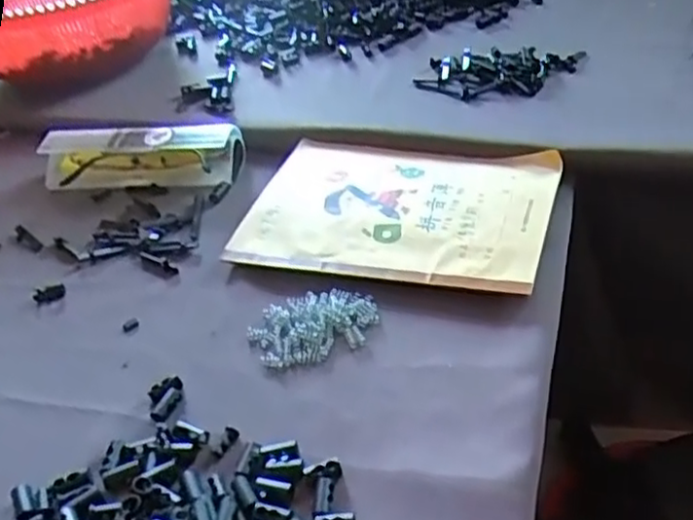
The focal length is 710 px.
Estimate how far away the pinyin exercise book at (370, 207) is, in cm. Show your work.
Opposite edges: (258, 194), (549, 224)
True size ~ 20.1 cm
Size in pixels = sqrt((549 - 258)**2 + (224 - 194)**2) = 293 px
Distance from the camera = focal length * true size / size in pixels = 710 * 20.1 / 293 = 48.7 cm
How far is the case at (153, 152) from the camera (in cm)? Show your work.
Opposite edges: (36, 152), (245, 145)
True size ~ 16.2 cm
Size in pixels = sqrt((245 - 36)**2 + (152 - 145)**2) = 209 px
Distance from the camera = focal length * true size / size in pixels = 710 * 16.2 / 209 = 55.0 cm
